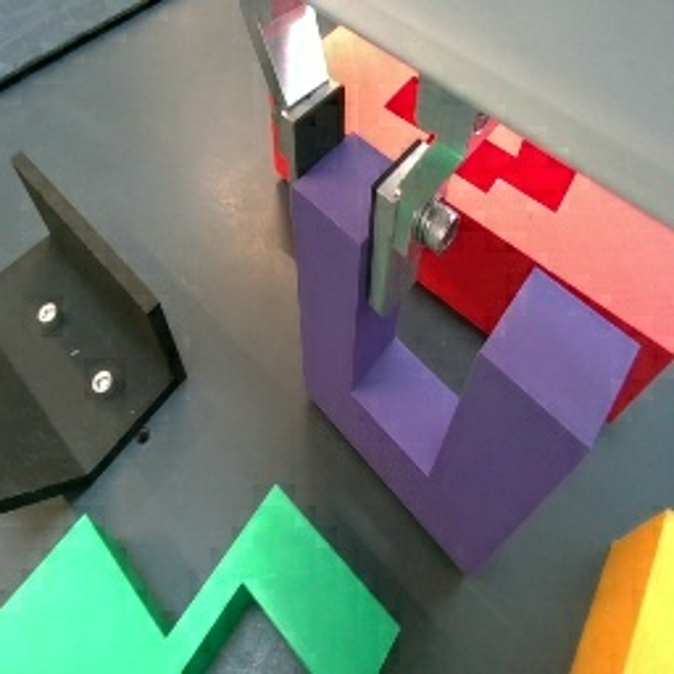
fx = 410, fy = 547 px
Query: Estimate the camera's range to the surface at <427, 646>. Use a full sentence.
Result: The camera sees the surface at <427, 646> at a depth of 16.7 centimetres.
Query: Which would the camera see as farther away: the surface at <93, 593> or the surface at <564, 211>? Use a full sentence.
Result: As for the surface at <93, 593> and the surface at <564, 211>, the farther away is the surface at <564, 211>.
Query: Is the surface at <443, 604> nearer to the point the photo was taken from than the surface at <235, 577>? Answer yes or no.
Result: no
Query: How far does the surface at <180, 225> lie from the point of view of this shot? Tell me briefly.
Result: The surface at <180, 225> sits 26.5 centimetres from the camera.
